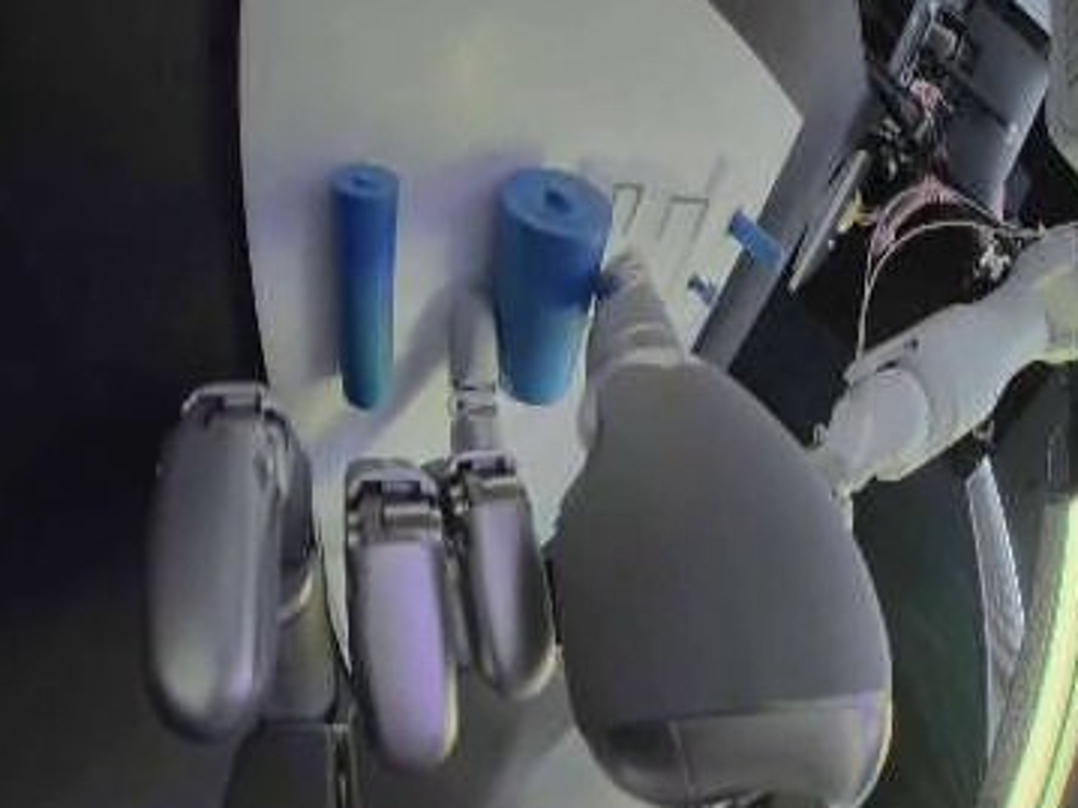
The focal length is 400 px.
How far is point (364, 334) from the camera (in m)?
0.09
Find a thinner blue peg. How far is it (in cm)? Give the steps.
Pixel: (367, 280)
Opposite edges: (364, 166), (364, 410)
Span in the image = 410 - 166 = 244 px
Actual span ~ 4.9 cm
Depth = focal length * actual span / span in the image = 400 * 4.9 / 244 = 8.0 cm
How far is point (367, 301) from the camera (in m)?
0.08
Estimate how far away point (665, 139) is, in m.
0.16
